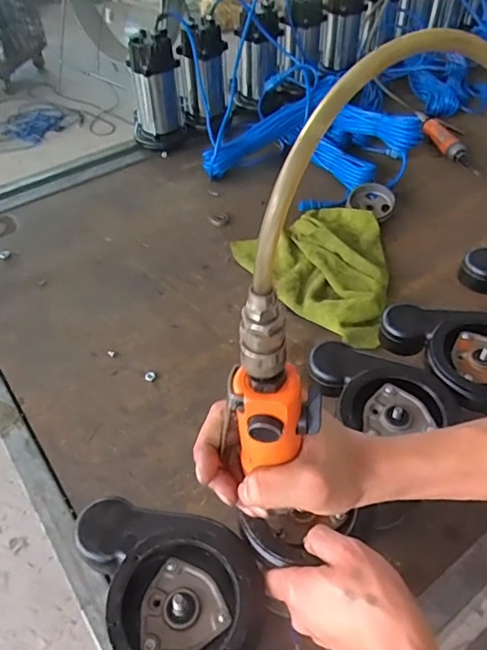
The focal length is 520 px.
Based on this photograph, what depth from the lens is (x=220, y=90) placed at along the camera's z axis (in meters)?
1.20

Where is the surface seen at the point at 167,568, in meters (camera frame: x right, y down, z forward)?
(-0.062, 0.197, 0.419)

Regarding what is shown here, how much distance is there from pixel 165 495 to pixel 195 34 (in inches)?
37.34

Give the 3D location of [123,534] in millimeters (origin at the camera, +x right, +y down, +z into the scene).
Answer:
(-97, 170, 420)

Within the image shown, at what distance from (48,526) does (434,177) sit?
0.98 meters

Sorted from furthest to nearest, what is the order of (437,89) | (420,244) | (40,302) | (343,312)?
(437,89) → (420,244) → (40,302) → (343,312)

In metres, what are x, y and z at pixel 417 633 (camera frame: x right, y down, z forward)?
(0.107, 0.190, 0.319)

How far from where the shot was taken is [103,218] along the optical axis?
3.431ft

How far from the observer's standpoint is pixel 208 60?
1.13m

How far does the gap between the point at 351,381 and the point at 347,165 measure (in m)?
0.67

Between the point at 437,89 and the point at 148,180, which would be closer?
the point at 148,180

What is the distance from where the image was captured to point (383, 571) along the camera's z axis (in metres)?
0.35

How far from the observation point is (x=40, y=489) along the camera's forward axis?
0.64 meters

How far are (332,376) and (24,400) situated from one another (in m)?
0.46

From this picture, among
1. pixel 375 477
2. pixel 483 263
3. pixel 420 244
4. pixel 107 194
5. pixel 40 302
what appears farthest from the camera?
pixel 107 194

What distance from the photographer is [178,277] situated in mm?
910

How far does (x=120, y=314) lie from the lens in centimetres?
85.2

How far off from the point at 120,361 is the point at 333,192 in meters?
0.60

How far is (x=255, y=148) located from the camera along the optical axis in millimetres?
1179

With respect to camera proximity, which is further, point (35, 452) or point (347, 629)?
point (35, 452)

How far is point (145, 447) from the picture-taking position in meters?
0.68

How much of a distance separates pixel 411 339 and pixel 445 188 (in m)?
0.64

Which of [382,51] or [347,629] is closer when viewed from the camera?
[382,51]
